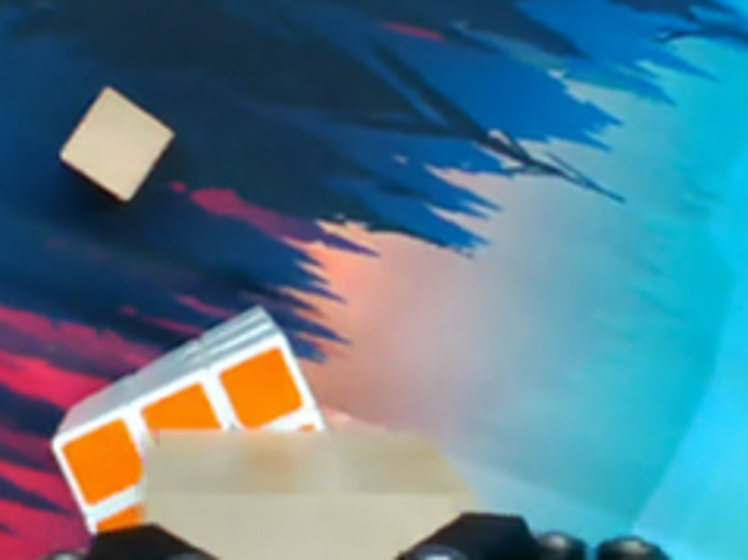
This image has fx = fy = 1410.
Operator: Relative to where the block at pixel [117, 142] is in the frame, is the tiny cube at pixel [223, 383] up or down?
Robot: down
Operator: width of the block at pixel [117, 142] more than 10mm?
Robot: Yes.
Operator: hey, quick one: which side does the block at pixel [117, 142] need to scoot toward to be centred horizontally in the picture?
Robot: right
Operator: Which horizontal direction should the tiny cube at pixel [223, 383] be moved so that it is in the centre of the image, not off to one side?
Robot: right
